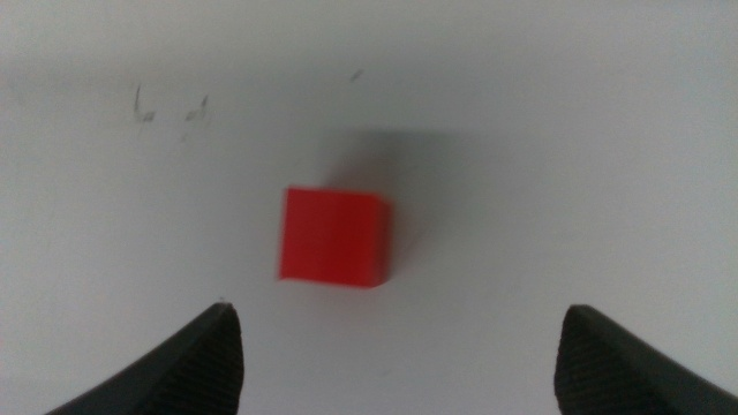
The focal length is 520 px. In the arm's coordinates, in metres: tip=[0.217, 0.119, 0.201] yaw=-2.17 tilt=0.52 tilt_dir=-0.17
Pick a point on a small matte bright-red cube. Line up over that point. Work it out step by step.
Small matte bright-red cube: at (337, 219)
Spot straight below the gripper: (456, 296)
Gap right in the image ≈ -0.053 m
Gap up in the image ≈ 0.040 m
Image right, in the arm's axes = (cos(yaw), sin(yaw)) = (cos(-2.17), sin(-2.17)) = (-0.564, -0.826)
Image up, in the arm's axes = (-sin(yaw), cos(yaw)) = (0.826, -0.564)
Move = gap right · image right + gap up · image up = -0.053 · (-0.564, -0.826) + 0.040 · (0.826, -0.564) = (0.063, 0.021) m
Goal = tip + move = (0.217, 0.119) + (0.063, 0.021) = (0.280, 0.140) m
Distance to move = √(0.063² + 0.021²) = 0.066 m
Lined up before the move (within 0.02 m)? 0.066 ≥ 0.02, so no
